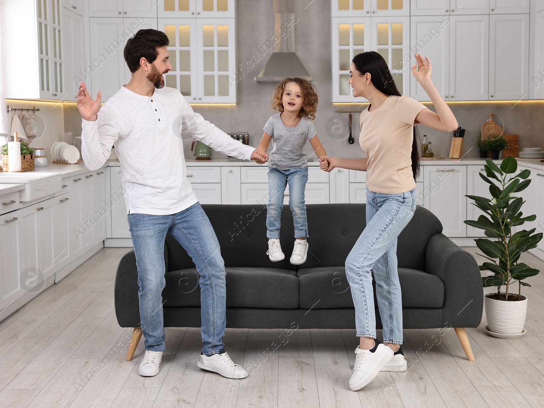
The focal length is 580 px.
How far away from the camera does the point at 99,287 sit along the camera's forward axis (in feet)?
14.7

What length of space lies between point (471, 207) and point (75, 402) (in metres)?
4.46

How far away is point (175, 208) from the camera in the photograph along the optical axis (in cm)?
271

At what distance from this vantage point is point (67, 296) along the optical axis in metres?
4.22

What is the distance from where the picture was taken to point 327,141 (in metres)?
6.49

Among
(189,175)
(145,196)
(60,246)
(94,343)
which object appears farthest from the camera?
(189,175)

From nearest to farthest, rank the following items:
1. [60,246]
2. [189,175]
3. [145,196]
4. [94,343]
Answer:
1. [145,196]
2. [94,343]
3. [60,246]
4. [189,175]

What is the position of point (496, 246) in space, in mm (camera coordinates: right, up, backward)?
(1258, -236, -3280)

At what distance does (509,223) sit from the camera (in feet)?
10.7

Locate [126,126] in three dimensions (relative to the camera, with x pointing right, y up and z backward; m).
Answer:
(-0.66, 0.35, -2.63)

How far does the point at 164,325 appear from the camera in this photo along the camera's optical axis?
2.99 m

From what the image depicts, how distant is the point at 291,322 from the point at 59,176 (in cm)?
245

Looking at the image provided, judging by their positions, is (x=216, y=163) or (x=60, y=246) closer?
(x=60, y=246)

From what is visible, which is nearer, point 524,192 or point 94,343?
point 94,343

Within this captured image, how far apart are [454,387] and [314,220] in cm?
126

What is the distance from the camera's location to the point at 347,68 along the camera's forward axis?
6.02 metres

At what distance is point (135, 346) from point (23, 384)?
0.55 meters

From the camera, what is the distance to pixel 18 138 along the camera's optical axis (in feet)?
16.2

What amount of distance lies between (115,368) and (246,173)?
321 centimetres

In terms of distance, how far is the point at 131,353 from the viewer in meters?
3.00

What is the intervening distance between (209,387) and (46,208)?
7.57 feet

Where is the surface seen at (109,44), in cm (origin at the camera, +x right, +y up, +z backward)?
(-169, 165, -599)
